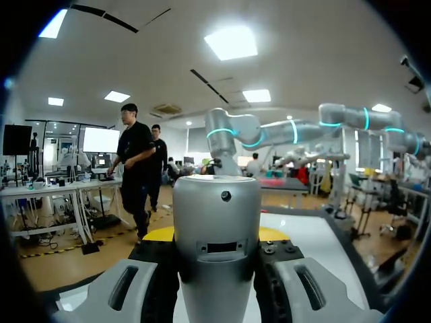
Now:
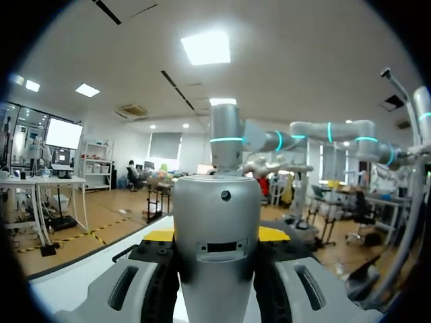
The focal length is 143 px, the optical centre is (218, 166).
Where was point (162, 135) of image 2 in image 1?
[199, 130]
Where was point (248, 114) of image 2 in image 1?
[285, 104]
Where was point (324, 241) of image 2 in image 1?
[359, 232]
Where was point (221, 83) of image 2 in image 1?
[253, 75]
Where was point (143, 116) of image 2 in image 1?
[177, 113]
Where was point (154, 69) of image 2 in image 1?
[183, 69]
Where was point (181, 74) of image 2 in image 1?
[211, 70]
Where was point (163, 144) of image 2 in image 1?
[201, 139]
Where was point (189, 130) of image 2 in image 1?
hidden
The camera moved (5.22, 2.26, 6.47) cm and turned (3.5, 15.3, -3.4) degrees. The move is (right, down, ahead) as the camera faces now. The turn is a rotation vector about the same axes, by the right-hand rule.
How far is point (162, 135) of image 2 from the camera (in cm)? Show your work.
Match in image 1: (199, 130)
Lens distortion: too large to triangulate
Depth by eye ≈ 514.5 cm
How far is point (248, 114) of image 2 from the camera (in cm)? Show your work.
Match in image 1: (285, 104)
Lens distortion: too large to triangulate
Depth by eye ≈ 368.3 cm
